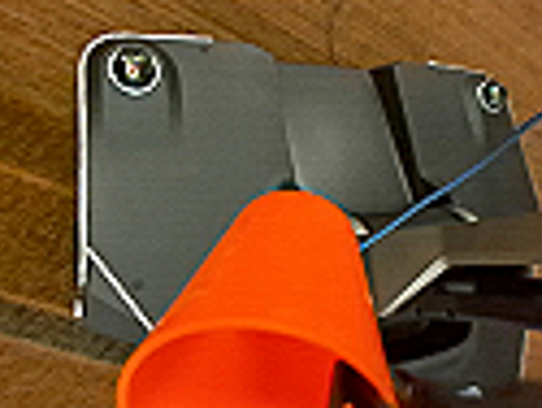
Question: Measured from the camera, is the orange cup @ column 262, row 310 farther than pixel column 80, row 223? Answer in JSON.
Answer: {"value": false}

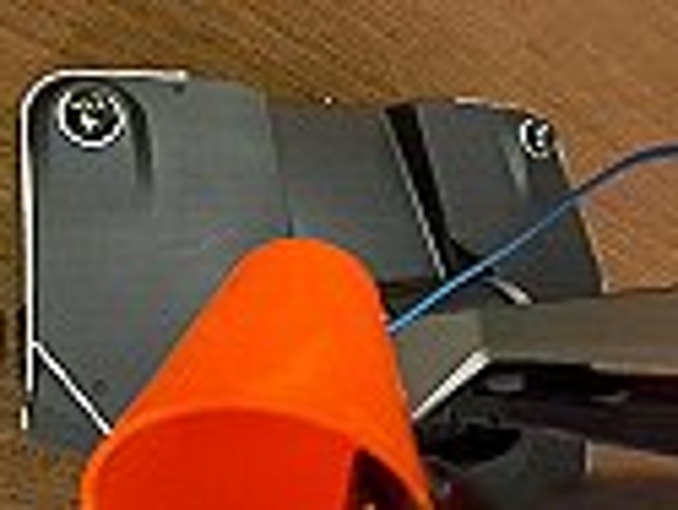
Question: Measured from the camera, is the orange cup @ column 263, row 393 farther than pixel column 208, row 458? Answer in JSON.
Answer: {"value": false}

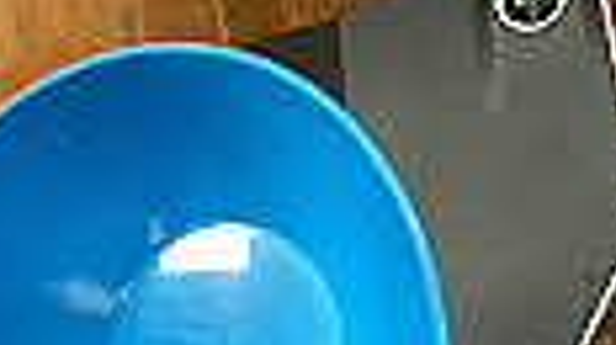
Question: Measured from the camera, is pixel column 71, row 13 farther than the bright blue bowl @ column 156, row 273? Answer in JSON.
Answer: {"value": true}

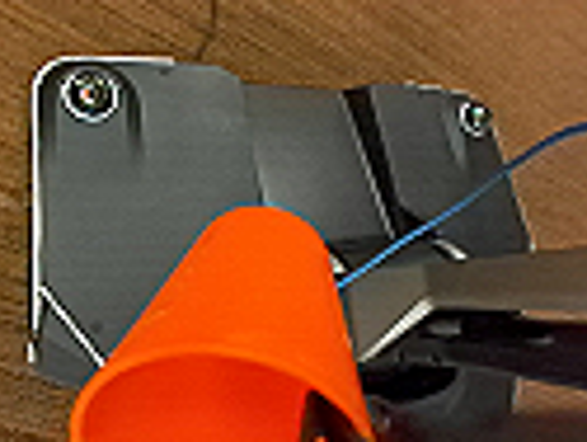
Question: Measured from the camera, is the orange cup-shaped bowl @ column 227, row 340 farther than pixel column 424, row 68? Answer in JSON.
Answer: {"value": false}

